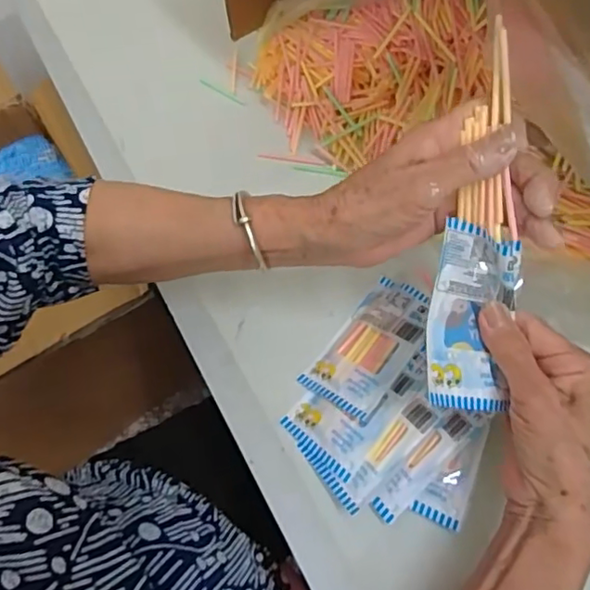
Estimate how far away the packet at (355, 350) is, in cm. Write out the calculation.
Opposite edges: (424, 293), (333, 404)
Actual size ≈ 10.3 cm
Size in pixels = √((424 - 333)² + (404 - 293)²) = 144 px
Focal length ≈ 570 px
Distance = focal length · actual size / size in pixels = 570 · 10.3 / 144 = 40.8 cm
